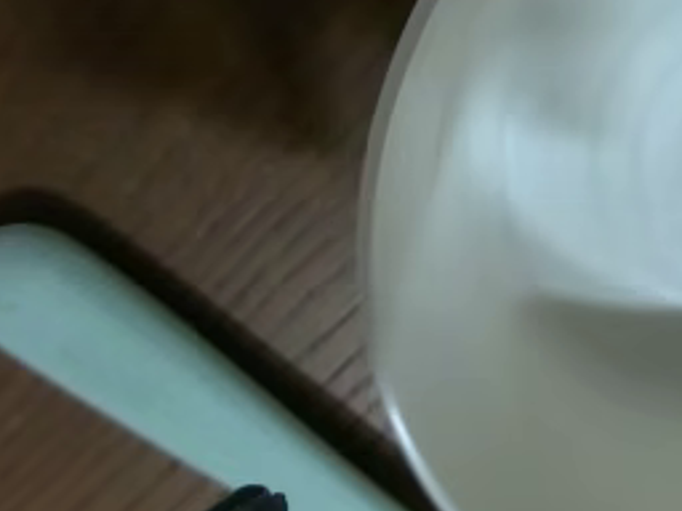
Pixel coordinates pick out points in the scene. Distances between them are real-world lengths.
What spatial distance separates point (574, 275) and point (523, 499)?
0.129ft

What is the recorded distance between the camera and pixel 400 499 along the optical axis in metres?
0.157

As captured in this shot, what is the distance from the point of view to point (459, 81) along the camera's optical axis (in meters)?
0.122

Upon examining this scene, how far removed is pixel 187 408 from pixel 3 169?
4.5 cm

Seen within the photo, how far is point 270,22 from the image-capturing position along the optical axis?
0.418ft

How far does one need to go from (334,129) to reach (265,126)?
1.0cm

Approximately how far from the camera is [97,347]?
14.5 centimetres

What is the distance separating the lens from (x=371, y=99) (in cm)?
13.0

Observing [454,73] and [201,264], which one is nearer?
[454,73]

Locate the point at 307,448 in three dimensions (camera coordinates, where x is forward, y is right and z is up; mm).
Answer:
(149, -5, -32)

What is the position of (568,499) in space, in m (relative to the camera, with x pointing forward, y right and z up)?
(0.118, 0.032, -0.034)

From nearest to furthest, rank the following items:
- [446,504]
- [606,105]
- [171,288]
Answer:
[446,504]
[606,105]
[171,288]

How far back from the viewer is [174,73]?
0.434 feet

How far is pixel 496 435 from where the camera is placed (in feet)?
0.390

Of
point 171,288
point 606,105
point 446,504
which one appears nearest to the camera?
point 446,504

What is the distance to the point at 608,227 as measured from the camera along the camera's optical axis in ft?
0.433

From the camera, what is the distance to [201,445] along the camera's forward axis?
0.490 feet

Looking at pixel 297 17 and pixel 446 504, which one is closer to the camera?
pixel 446 504

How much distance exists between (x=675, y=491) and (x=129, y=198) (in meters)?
0.094

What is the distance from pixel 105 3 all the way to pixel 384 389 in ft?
0.227

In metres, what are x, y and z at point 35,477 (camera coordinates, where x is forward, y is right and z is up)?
(0.165, -0.052, -0.039)

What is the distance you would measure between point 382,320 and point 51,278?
0.203 ft
